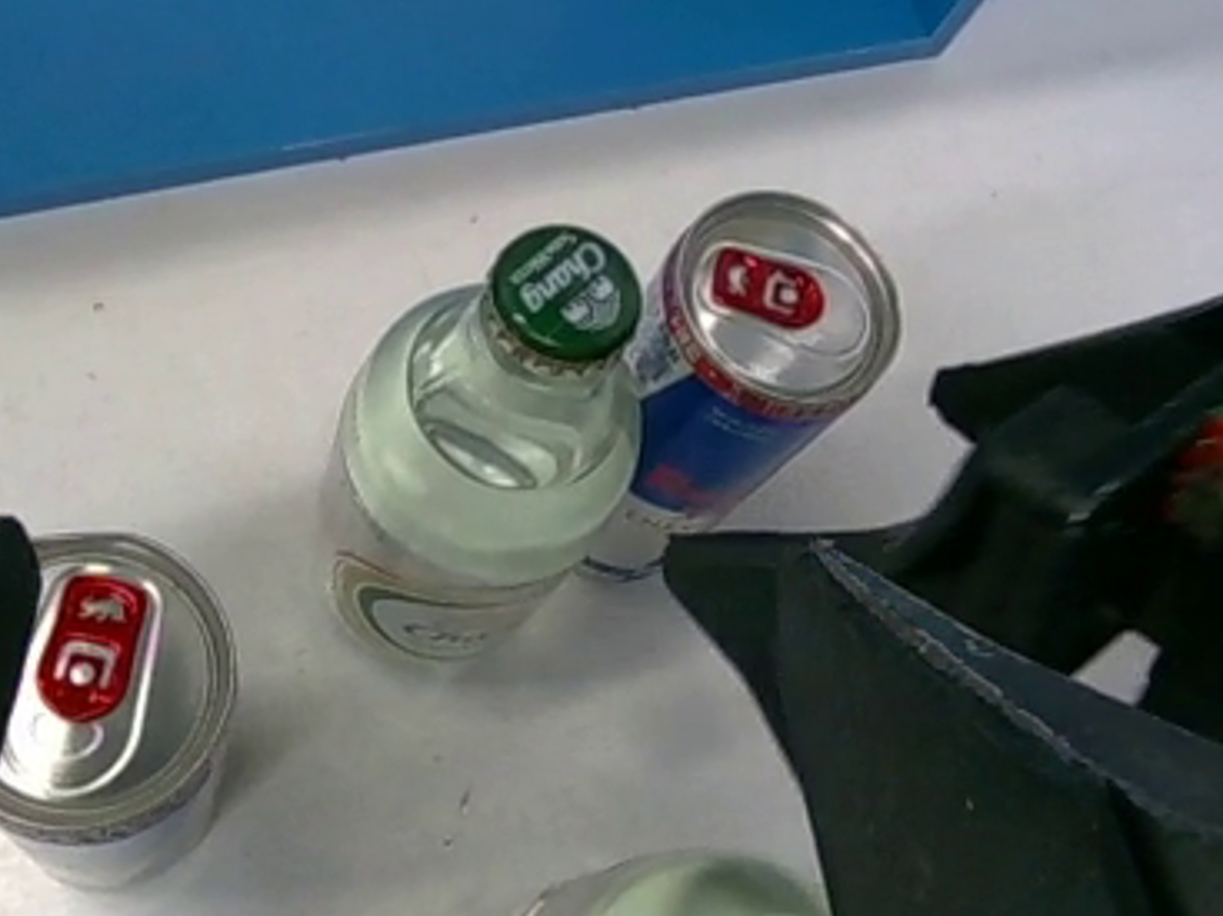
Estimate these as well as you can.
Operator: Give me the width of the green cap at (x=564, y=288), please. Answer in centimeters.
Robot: 2.6
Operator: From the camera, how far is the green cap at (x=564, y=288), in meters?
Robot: 0.227
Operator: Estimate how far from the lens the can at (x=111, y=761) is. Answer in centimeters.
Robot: 21.5
